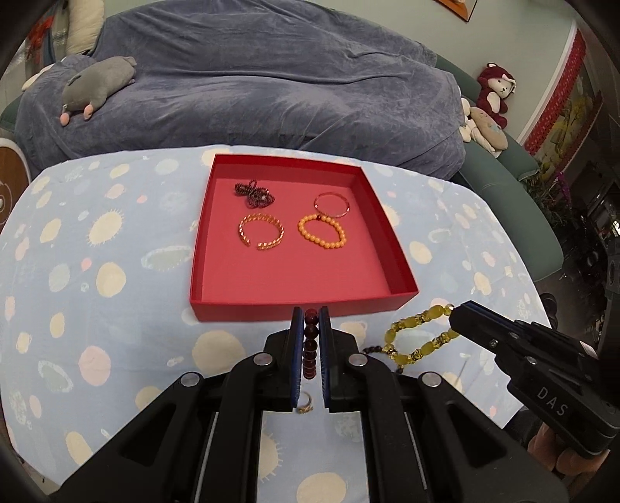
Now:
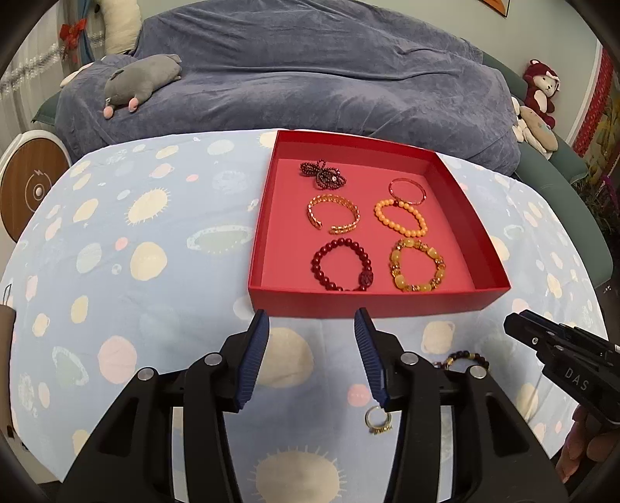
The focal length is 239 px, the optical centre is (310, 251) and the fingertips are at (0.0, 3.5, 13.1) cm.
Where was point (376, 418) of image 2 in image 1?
[301, 401]
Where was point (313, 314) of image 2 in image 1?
[243, 320]
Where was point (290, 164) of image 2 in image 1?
[226, 185]
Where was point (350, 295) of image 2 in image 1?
[273, 305]
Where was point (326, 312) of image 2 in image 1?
[252, 318]
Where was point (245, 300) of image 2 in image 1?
[189, 310]
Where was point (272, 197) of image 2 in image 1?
[209, 218]
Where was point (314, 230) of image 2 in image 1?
[244, 247]
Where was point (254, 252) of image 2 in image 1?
[193, 270]
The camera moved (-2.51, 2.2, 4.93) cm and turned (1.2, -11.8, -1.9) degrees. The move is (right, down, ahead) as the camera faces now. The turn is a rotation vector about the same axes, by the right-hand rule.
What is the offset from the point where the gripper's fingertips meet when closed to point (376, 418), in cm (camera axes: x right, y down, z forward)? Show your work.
Same point in image 1: (301, 401)
Lens distortion: too large to triangulate
Estimated depth ≈ 14.6 cm
Right of the camera ≈ 5.1 cm
Down from the camera ≈ 12.9 cm
Offset = (right, down, depth) − fingertips = (5.1, 12.9, 14.6) − (0.0, 3.5, 13.1) = (5.1, 9.4, 1.5) cm
If I closed now, would that point be between the fingertips? no
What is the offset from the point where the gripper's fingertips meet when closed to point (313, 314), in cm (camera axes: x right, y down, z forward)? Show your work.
Same point in image 1: (243, 320)
Lens distortion: too large to triangulate
Estimated depth ≈ 18.5 cm
Right of the camera = (x − centre x) × depth / focal length = (313 − 310) × 18.5 / 239 = 0.2 cm
Down from the camera = (y − centre y) × depth / focal length = (314 − 251) × 18.5 / 239 = 4.9 cm
Offset = (right, down, depth) − fingertips = (0.2, 4.9, 18.5) − (0.0, 3.5, 13.1) = (0.2, 1.4, 5.4) cm
If I closed now, would that point be between the fingertips? no
